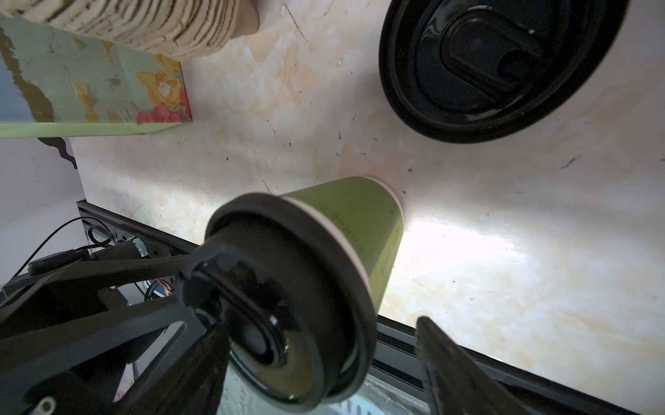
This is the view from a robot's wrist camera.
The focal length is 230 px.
Q: How far back from the lens is the spot at pixel (566,152)? Measure in centimeters.
A: About 12.6 centimetres.
Q: What distance is the spot at pixel (180,44) from the camera at? Measure in centimeters.
A: About 16.1 centimetres.
Q: Measured from the camera, is the spot at pixel (423,267) farther than the spot at pixel (243,305)?
A: Yes.
Q: Determine the additional camera distance of the spot at pixel (56,217) over the spot at pixel (463,36). Measure in centimeters.
A: About 41.5 centimetres.
Q: Work out how far the spot at pixel (97,320) is from the camera's viewpoint. Measure in centimeters.
A: About 9.9 centimetres.
